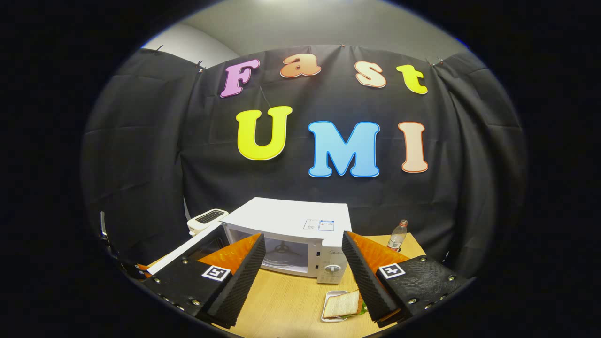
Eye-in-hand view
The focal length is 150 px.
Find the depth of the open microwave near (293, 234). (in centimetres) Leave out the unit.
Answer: 37
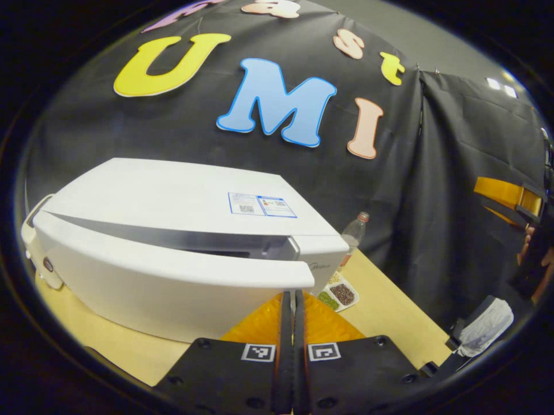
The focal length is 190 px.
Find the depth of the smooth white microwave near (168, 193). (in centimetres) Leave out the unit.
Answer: 22
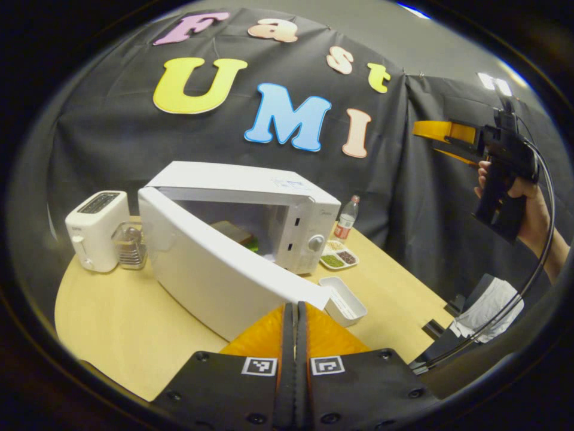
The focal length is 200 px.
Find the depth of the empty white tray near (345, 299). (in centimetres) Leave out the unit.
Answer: 44
